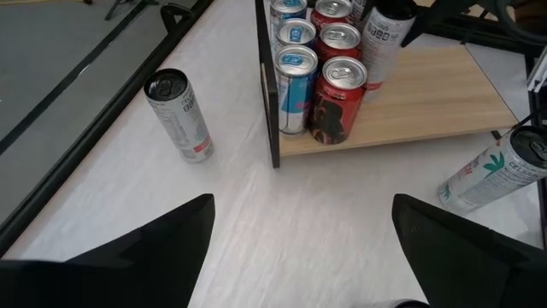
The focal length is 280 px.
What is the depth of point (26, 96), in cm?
164.0
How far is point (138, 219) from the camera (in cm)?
41.4
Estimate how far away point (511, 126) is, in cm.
44.1
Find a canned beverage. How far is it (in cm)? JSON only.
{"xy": [167, 88], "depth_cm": 33.6}
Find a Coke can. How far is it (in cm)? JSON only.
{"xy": [333, 15], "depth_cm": 38.7}
